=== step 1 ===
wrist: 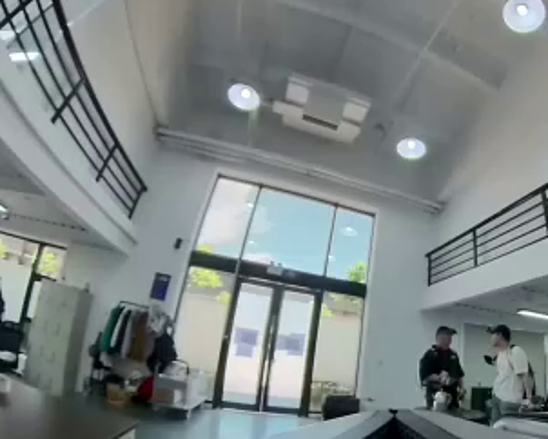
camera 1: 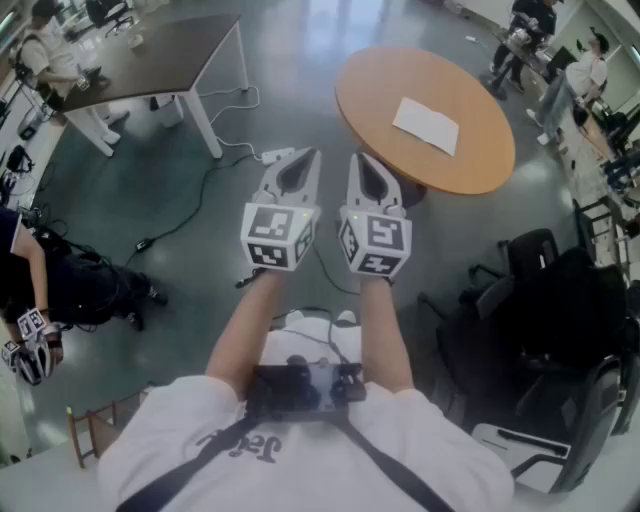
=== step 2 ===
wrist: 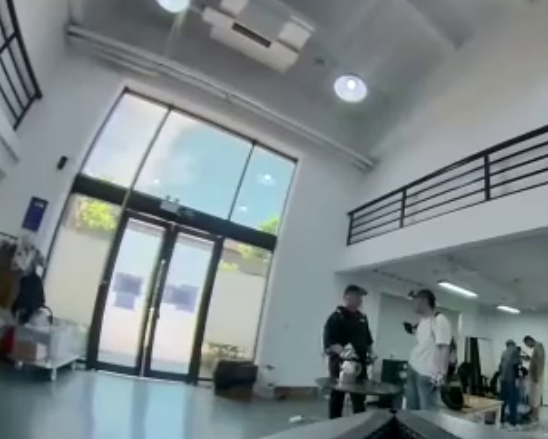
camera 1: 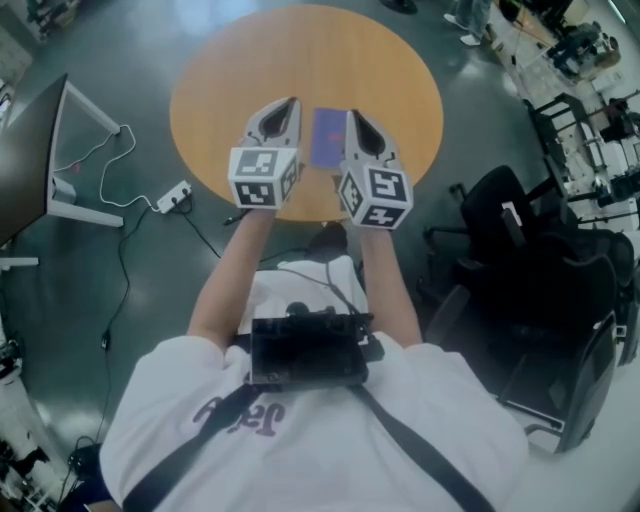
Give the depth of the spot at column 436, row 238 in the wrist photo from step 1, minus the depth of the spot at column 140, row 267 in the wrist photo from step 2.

2.4 ft.

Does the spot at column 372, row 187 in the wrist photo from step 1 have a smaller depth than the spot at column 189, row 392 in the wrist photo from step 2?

No.

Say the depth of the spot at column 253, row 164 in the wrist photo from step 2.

16.1 ft.

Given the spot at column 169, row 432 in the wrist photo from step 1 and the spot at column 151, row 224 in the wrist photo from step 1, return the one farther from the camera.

The spot at column 151, row 224 in the wrist photo from step 1.

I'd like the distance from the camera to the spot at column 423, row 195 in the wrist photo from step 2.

11.1 ft.

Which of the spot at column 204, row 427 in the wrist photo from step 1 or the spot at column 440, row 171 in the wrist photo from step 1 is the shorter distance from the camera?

The spot at column 204, row 427 in the wrist photo from step 1.

